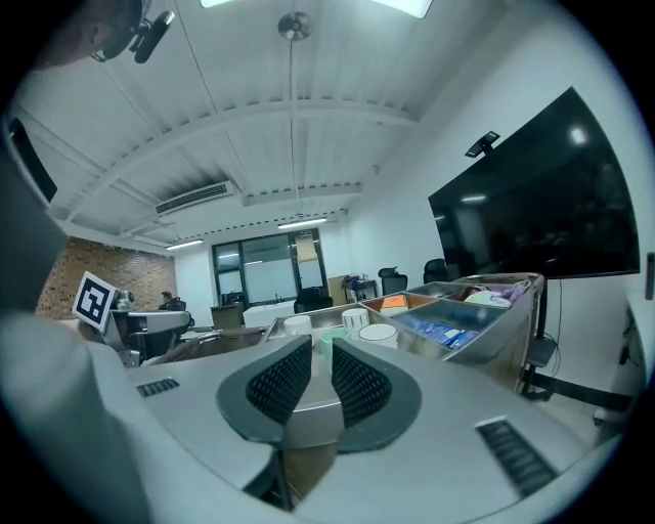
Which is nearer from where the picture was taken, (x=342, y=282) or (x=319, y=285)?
(x=342, y=282)

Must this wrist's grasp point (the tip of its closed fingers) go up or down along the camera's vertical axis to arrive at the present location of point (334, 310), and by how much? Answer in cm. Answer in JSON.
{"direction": "down", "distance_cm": 13.5}

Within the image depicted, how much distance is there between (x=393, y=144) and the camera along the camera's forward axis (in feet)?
5.83

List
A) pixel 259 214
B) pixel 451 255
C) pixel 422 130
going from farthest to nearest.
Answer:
pixel 259 214
pixel 422 130
pixel 451 255

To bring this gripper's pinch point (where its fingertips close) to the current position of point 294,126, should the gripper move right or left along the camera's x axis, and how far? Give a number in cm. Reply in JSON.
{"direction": "left", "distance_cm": 32.3}

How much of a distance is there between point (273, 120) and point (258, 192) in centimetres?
157.9

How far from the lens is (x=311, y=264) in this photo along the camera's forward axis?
14.422 feet

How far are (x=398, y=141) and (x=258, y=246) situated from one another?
4066 millimetres

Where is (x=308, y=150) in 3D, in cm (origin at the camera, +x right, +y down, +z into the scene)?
(-20.4, -152.6, 186.8)

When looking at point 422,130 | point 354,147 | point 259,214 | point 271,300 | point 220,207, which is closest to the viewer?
point 422,130

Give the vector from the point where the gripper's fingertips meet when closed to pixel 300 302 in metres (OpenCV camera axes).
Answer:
(-0.263, 0.431, 1.658)

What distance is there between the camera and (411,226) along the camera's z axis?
1.88 metres

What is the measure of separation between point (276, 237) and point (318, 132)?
3.19 m

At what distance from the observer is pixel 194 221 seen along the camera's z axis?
2960 mm

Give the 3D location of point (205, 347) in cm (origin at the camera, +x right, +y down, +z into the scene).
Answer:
(-42.7, 31.3, 43.5)

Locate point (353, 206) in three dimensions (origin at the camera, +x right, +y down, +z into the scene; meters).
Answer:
(0.729, -1.329, 3.575)

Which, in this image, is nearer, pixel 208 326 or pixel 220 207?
pixel 220 207

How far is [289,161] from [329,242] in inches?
101.03

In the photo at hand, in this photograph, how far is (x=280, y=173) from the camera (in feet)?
7.42

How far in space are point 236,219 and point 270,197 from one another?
1.38 meters

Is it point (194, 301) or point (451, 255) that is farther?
point (194, 301)

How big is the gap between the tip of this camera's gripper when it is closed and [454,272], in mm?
1325

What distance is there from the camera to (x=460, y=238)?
0.87 m

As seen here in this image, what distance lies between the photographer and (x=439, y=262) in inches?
56.28

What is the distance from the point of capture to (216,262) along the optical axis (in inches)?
158.81

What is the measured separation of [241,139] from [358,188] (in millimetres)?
2305

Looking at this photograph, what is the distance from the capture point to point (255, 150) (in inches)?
65.61
